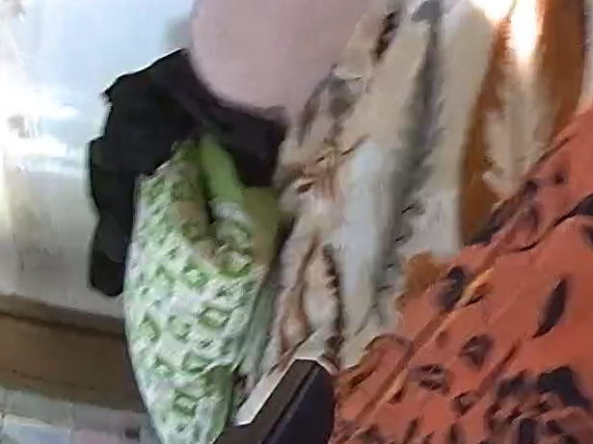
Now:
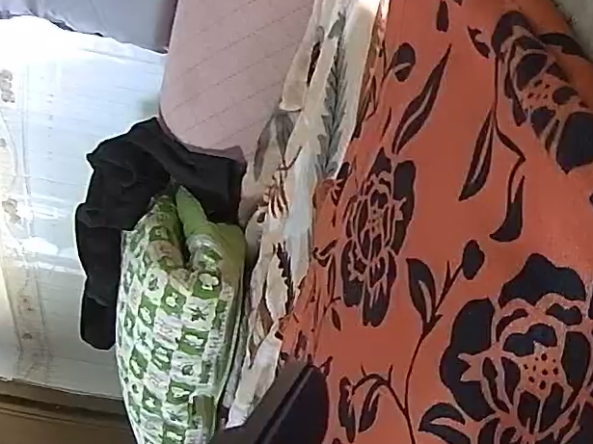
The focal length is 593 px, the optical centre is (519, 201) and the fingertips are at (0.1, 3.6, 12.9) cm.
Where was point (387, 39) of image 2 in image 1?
[572, 166]
